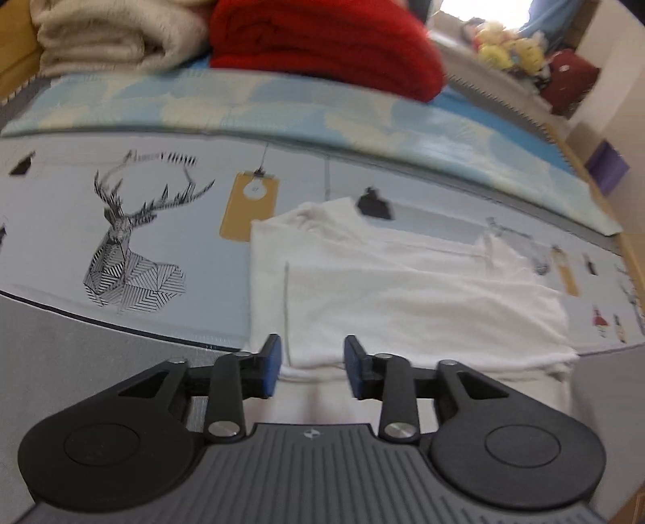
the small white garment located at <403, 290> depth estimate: 347 millimeters
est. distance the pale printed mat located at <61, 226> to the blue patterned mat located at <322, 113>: 476 millimeters
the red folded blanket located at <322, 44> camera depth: 518 millimeters
